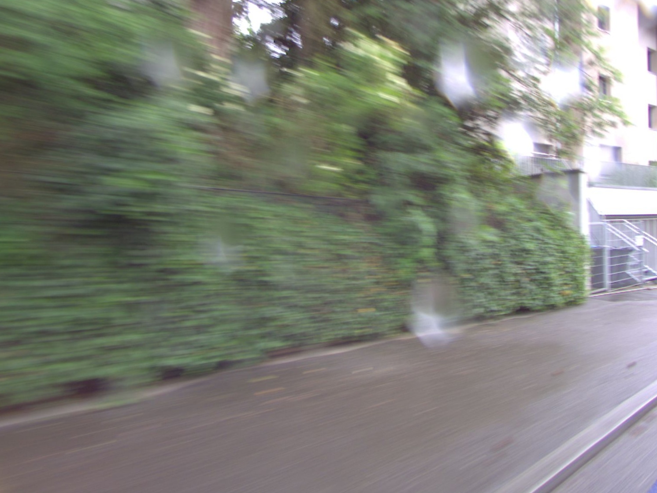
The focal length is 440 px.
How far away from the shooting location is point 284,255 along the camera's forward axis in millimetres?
4700

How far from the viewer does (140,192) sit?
3.24 metres

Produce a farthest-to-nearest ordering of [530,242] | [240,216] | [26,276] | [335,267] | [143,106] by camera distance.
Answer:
[530,242]
[335,267]
[240,216]
[26,276]
[143,106]

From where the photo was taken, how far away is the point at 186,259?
3.89 meters

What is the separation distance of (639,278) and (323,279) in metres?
11.1

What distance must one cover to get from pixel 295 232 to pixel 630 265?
407 inches

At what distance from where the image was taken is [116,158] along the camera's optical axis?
3.30 meters

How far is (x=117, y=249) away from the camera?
144 inches

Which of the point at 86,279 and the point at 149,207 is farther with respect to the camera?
the point at 86,279

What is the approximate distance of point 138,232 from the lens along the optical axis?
370 cm

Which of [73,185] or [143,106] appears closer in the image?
[143,106]

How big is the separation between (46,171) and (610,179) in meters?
17.0

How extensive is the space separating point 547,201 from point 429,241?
444cm

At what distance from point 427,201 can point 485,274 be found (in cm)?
152

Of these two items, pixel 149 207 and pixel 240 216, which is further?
pixel 240 216

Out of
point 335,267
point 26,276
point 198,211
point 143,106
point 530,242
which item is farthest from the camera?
point 530,242

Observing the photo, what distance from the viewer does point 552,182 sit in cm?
926

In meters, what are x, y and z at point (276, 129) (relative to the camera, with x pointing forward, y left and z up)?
(5.11, 0.60, 1.32)

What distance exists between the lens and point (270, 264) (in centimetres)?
454

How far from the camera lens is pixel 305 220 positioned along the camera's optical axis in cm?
505

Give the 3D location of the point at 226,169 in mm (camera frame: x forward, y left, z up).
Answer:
(6013, 1389, 1009)

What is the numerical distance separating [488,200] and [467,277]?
2401 millimetres

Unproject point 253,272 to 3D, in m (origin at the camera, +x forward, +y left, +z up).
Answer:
(4.44, 0.75, -0.25)
